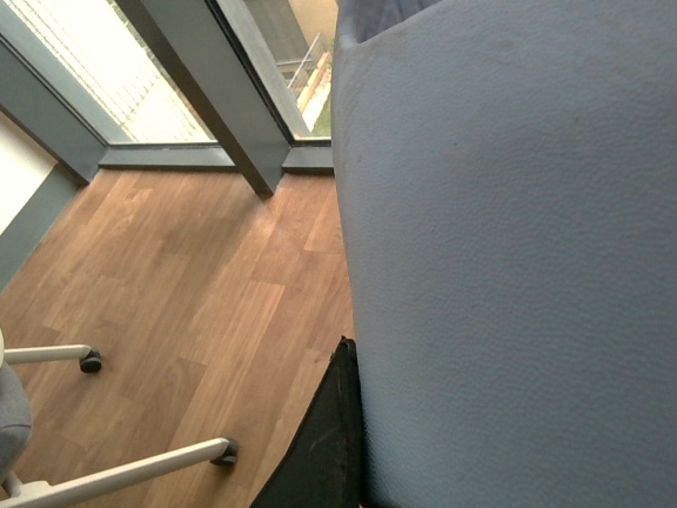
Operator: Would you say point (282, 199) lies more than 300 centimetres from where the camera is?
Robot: no
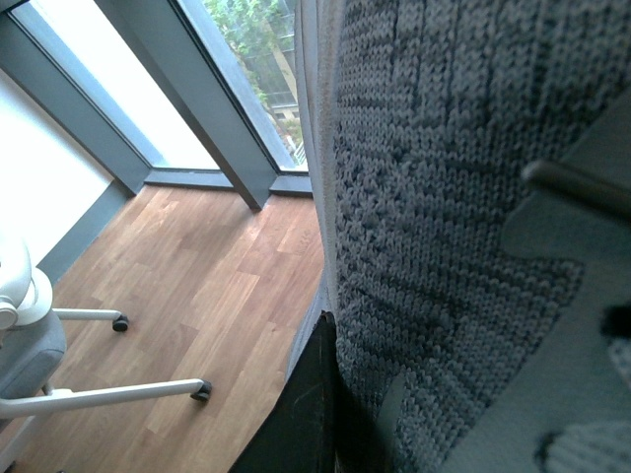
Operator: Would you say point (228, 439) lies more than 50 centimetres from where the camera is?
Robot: yes
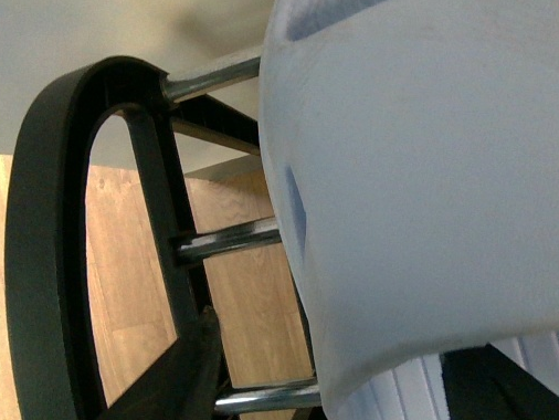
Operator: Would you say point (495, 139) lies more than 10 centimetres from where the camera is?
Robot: no
